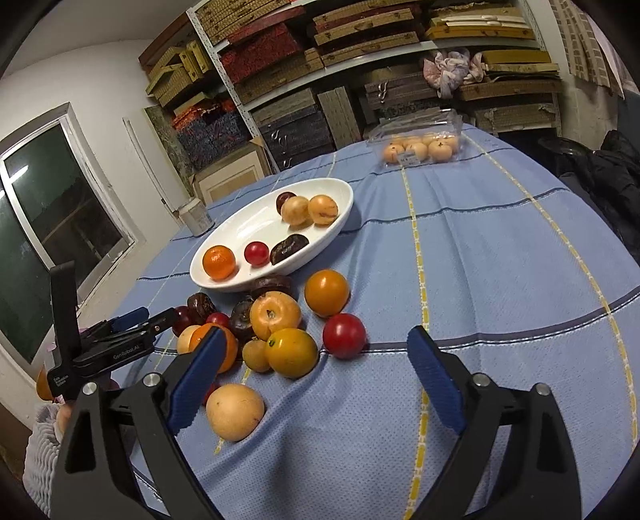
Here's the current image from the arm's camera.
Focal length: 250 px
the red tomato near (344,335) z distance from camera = 16.0 cm
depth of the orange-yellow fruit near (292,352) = 16.0 cm
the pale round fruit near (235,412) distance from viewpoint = 14.0 cm
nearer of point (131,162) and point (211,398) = Point (211,398)
